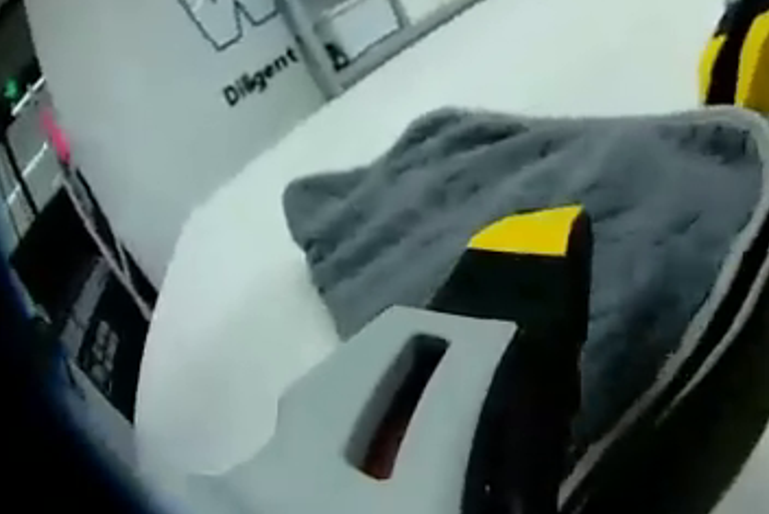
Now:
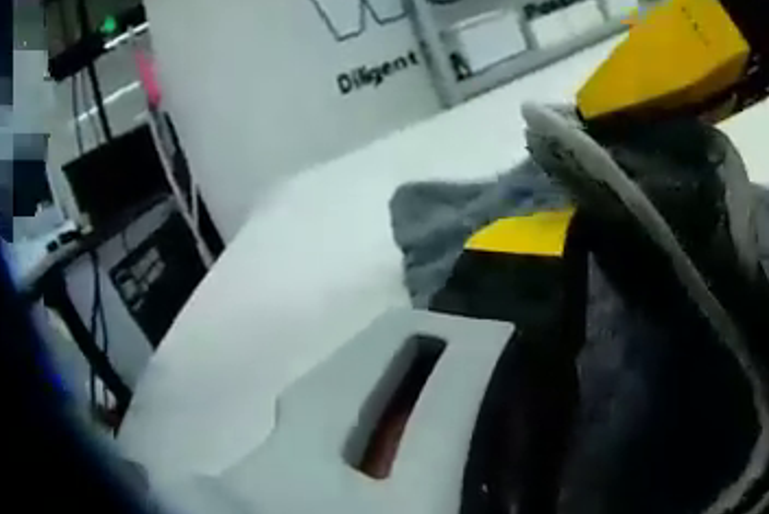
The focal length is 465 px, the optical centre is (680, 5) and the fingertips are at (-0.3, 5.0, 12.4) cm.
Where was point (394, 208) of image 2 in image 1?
[286, 206]
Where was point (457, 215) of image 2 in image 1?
[344, 203]
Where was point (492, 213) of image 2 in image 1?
[381, 198]
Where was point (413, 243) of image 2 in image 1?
[312, 237]
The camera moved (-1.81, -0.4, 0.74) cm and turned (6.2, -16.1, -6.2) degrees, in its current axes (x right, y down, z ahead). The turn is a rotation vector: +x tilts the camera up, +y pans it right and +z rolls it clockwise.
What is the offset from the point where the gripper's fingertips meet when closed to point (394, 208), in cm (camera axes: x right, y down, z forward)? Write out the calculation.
Same point in image 1: (286, 206)
Lens distortion: too large to triangulate
Depth by eye ≈ 26.0 cm
Right of the camera ≈ -20.3 cm
Down from the camera ≈ 14.4 cm
Offset = (right, down, depth) - fingertips = (-20.3, 14.4, 26.0) - (-0.3, 5.0, 12.4) = (-20.0, 9.4, 13.6) cm
Is that point where the fingertips would close? no
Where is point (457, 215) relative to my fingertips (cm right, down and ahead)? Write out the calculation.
Same point in image 1: (344, 203)
Lens distortion: too large to triangulate
Depth by eye ≈ 26.1 cm
Right of the camera ≈ -14.9 cm
Down from the camera ≈ 14.0 cm
Offset = (right, down, depth) - fingertips = (-14.9, 14.0, 26.1) - (-0.3, 5.0, 12.4) = (-14.6, 9.0, 13.7) cm
Is that point where the fingertips would close? no
